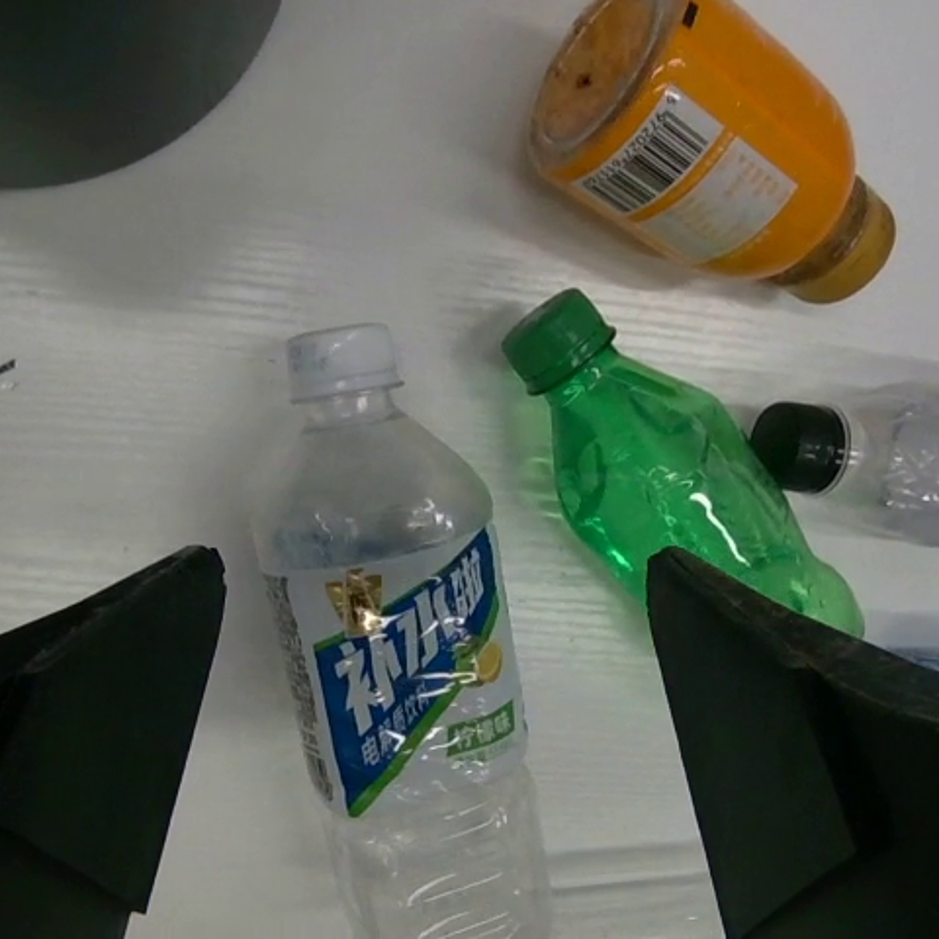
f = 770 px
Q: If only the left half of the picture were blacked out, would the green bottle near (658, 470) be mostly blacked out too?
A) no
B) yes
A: A) no
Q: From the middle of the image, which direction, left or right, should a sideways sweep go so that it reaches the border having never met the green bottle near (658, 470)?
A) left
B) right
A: A) left
